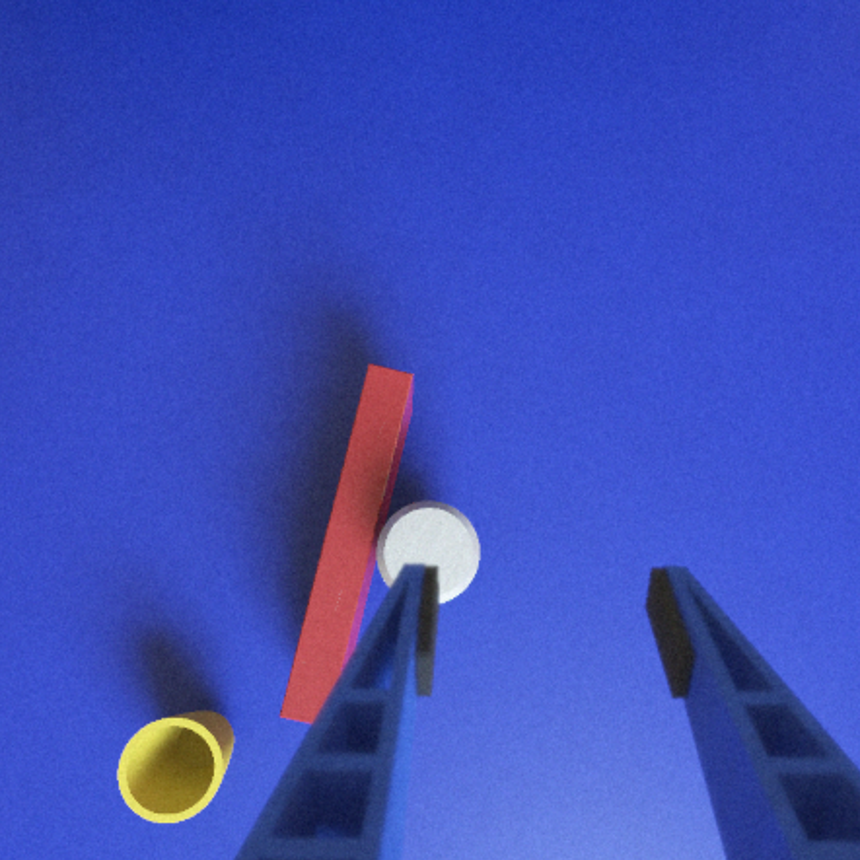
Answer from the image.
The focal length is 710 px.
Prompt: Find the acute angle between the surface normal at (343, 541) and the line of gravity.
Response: 0°

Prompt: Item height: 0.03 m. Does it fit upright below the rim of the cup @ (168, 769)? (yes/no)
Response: yes

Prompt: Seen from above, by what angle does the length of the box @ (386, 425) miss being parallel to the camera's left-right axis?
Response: 77°

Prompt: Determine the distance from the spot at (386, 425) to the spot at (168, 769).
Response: 0.25 m

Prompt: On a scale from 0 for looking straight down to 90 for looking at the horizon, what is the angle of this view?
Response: 11°

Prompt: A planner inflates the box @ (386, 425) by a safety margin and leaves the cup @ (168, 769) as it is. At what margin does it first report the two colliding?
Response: 0.04 m

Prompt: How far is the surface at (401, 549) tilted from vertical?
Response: 90°

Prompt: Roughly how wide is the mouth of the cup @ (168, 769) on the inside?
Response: 0.05 m

